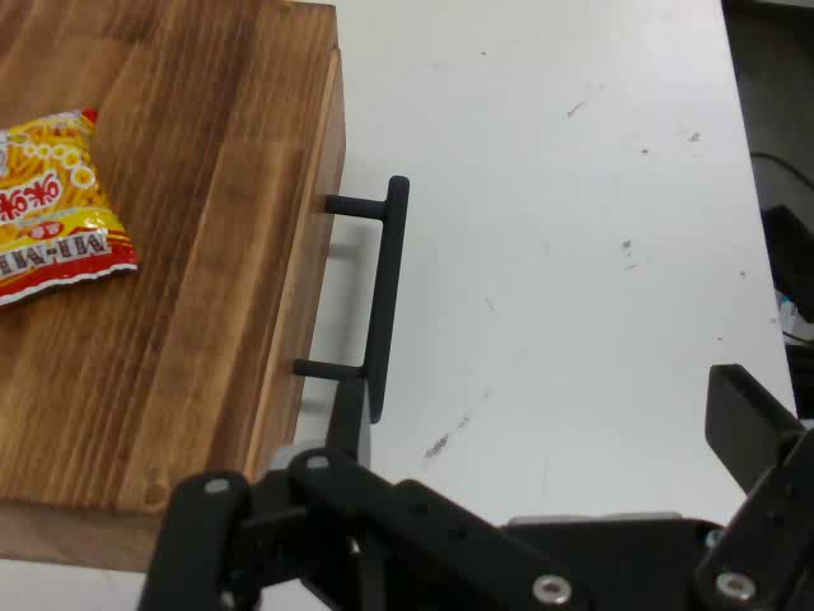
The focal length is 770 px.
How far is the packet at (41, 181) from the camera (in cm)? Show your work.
Actual span: about 8.9 cm
Edges: (26, 122), (69, 284)
Span in pixels = sqrt((69 - 26)^2 + (284 - 122)^2) = 168 px
Distance from the camera = focal length * actual span / span in pixels = 770 * 8.9 / 168 = 40.8 cm
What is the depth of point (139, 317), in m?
0.384
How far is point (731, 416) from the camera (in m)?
0.170
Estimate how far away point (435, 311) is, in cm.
54.2
